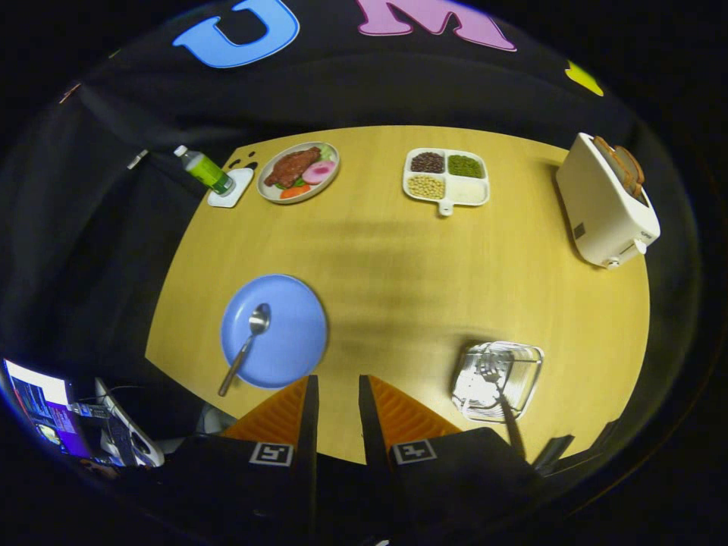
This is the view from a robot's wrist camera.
distance from camera to the blue plate @ 291,334 (inches):
14.8
distance from camera to the table @ 409,265 (inches):
15.1
distance from camera to the metal spoon @ 246,347 (inches):
14.7
distance from camera to the green bottle @ 206,171 (inches):
18.5
